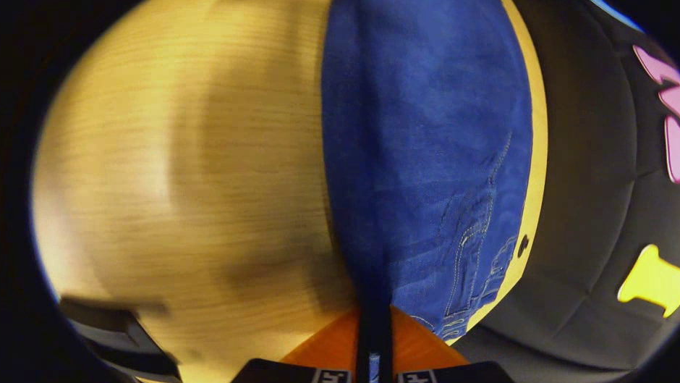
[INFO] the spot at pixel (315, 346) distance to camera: 7.9 cm
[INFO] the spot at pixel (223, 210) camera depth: 8.0 cm
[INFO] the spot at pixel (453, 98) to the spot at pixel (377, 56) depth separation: 3.1 cm
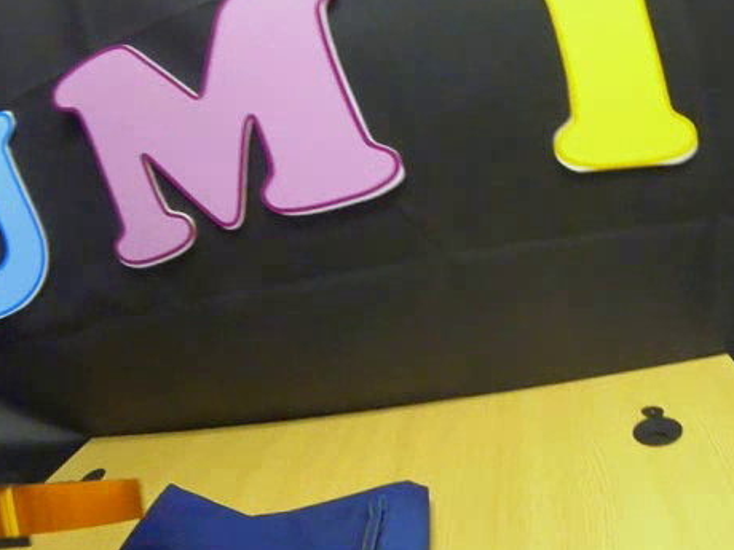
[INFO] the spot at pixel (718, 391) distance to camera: 44.7 cm
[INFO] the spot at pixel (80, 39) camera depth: 49.4 cm
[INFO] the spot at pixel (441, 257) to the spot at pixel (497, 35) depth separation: 9.7 cm
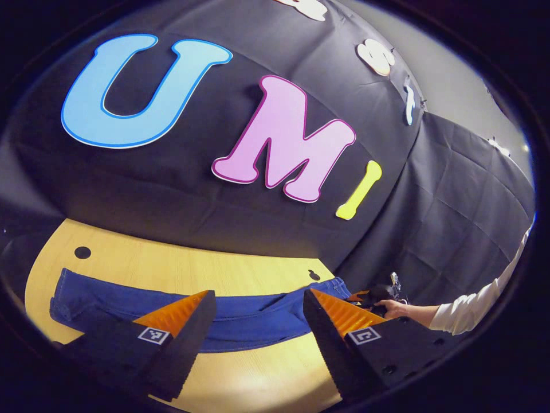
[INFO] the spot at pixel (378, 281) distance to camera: 90.4 cm
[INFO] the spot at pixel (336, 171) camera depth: 56.7 cm
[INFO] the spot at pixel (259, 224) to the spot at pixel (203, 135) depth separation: 22.9 cm
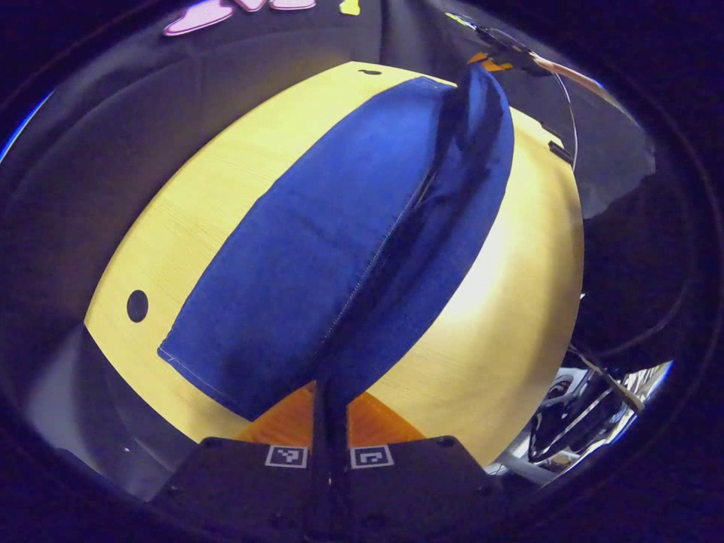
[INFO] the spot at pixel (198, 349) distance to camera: 23.5 cm
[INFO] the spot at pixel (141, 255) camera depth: 27.7 cm
